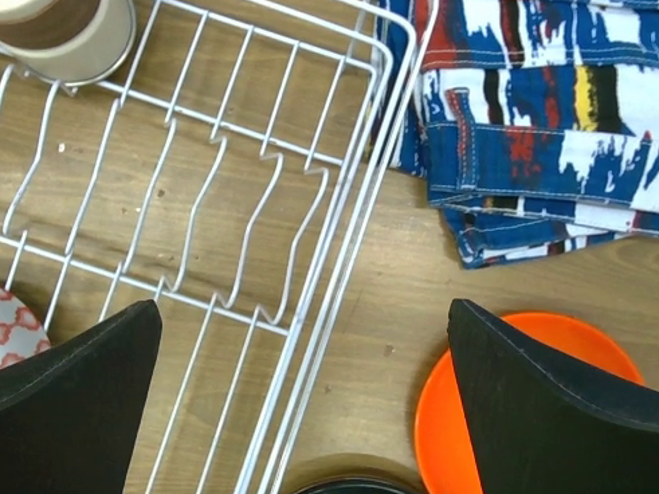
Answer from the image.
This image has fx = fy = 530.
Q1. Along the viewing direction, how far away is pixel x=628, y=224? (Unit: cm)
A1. 31.5 centimetres

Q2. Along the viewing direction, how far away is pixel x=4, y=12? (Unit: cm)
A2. 22.7 centimetres

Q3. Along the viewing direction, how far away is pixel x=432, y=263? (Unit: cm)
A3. 34.5 centimetres

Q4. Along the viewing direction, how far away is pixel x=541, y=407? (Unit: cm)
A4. 8.8 centimetres

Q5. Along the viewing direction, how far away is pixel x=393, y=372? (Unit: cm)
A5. 34.4 centimetres

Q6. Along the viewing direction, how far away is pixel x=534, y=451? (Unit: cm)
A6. 9.1 centimetres

